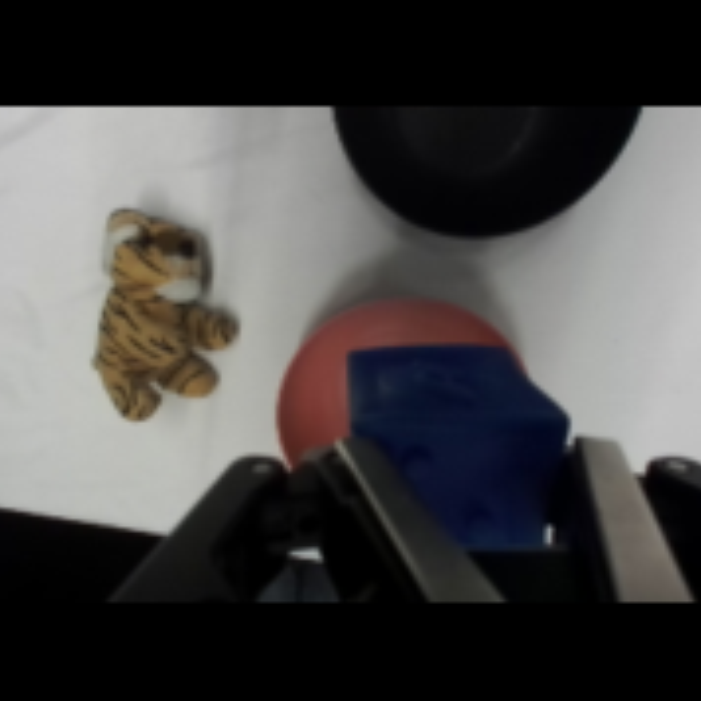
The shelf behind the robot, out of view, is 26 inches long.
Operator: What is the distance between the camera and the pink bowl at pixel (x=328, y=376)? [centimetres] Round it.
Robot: 36 centimeters.
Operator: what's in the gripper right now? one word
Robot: block
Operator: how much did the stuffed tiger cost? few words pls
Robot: can't tell from the photo
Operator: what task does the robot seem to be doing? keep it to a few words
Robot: moving a blue block over a pink dish
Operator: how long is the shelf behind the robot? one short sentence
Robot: The shelf is 26 inches long.
